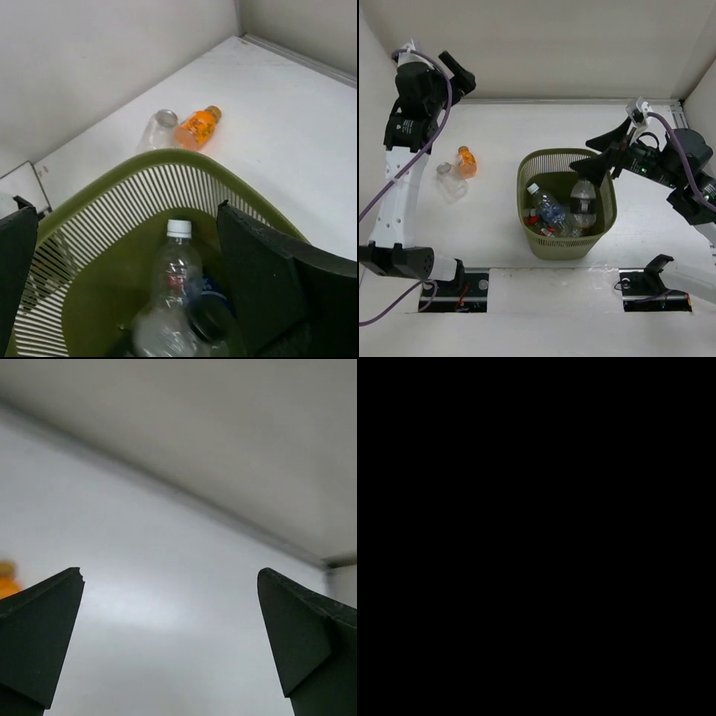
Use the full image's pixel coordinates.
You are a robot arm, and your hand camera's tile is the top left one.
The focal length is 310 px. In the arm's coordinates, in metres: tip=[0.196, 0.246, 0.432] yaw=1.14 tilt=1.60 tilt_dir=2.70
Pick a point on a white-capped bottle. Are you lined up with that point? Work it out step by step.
White-capped bottle: at (177, 267)
Where the gripper would land, going straight down: (208, 343)
Gap right in the image ≈ -0.020 m
Gap up in the image ≈ 0.079 m
Image right, in the arm's axes = (cos(yaw), sin(yaw)) = (cos(1.14), sin(1.14)) = (0.418, 0.909)
Image up, in the arm's axes = (-sin(yaw), cos(yaw)) = (-0.909, 0.418)
Move = gap right × image right + gap up × image up = -0.020 × (0.418, 0.909) + 0.079 × (-0.909, 0.418) = (-0.080, 0.015) m
New position = tip + move = (0.196, 0.246) + (-0.080, 0.015) = (0.116, 0.261) m
Distance to move = √((-0.080)² + 0.015²) = 0.081 m
Lined up (within 0.02 m)? 0.081 ≥ 0.02, so no
